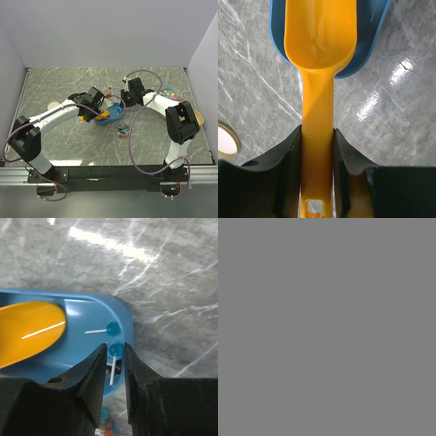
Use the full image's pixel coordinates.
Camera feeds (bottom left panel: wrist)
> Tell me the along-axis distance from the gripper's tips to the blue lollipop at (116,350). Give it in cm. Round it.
2 centimetres.
